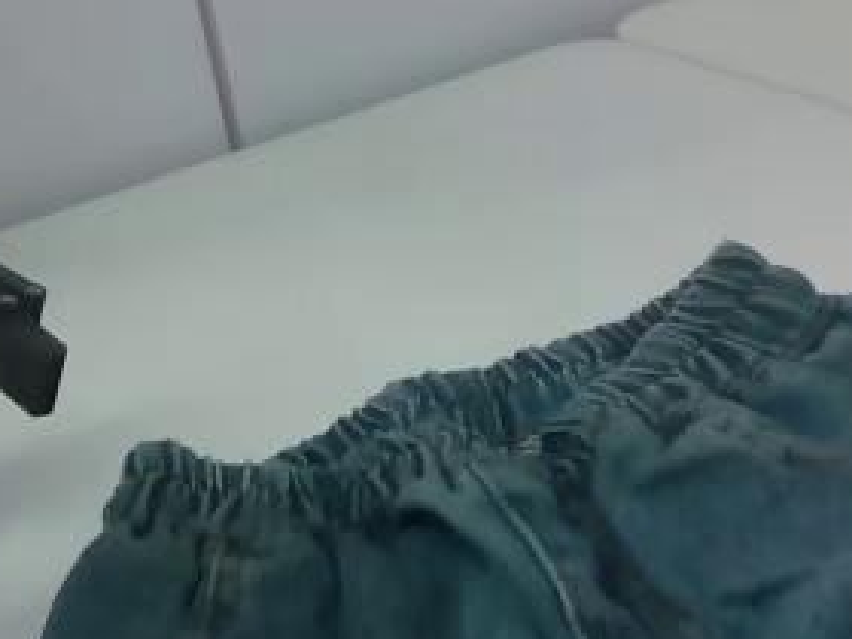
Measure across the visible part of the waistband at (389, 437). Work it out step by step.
Physical span ~ 21.6 cm
Edges: (135, 525), (813, 291)
Span in the image = sqrt((813 - 135)**2 + (525 - 291)**2) = 717 px
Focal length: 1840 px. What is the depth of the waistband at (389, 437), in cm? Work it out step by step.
Depth = focal length * physical span / span in the image = 1840 * 21.6 / 717 = 55.4 cm
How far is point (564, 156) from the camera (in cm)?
79.3
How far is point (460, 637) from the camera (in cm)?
49.5
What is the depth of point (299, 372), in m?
0.668
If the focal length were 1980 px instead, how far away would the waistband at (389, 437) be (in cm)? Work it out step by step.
Depth = focal length * physical span / span in the image = 1980 * 21.6 / 717 = 59.6 cm
